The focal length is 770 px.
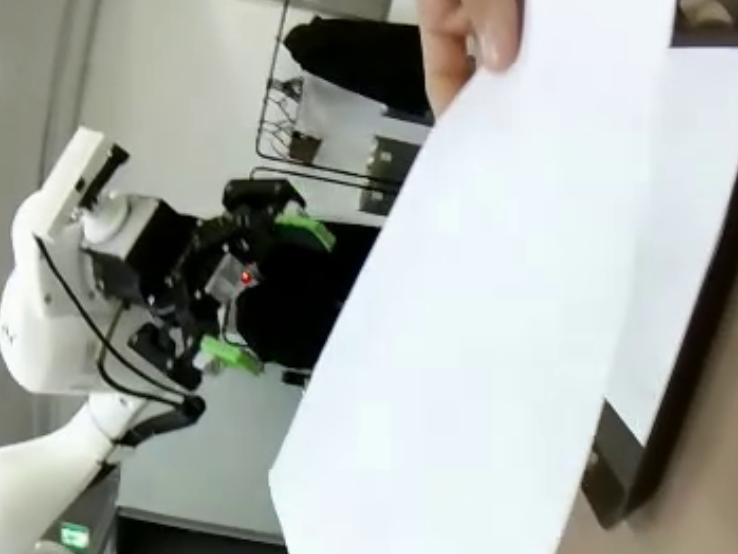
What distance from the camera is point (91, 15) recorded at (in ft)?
13.14

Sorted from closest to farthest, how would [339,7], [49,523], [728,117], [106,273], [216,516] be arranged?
[728,117], [106,273], [49,523], [339,7], [216,516]

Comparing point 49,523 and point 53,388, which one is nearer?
point 53,388

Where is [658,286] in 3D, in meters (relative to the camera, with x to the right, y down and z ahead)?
(0.224, 0.005, 0.566)

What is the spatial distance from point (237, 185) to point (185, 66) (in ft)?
12.67

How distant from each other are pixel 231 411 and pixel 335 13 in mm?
2494

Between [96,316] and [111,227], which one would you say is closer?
[111,227]

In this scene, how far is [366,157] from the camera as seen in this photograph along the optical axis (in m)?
4.12

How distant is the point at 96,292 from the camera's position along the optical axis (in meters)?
0.56

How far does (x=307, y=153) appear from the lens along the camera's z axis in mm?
4114

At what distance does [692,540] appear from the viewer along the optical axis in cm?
44.4

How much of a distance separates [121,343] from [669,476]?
0.42 meters

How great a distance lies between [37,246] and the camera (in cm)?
50.9

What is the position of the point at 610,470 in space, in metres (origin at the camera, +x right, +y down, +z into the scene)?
(0.192, 0.153, 0.576)

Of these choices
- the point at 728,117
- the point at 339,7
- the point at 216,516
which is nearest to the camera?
the point at 728,117

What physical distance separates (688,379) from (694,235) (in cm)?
11.1

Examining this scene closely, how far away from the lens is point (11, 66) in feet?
10.81

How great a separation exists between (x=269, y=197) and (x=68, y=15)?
12.687 feet

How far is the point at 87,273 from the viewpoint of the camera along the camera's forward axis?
0.55 m

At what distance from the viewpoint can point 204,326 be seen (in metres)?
0.48

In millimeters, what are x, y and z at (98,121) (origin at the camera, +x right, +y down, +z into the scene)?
(-1555, -910, 4169)

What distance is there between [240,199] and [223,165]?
380.6 centimetres

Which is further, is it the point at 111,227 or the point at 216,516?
the point at 216,516
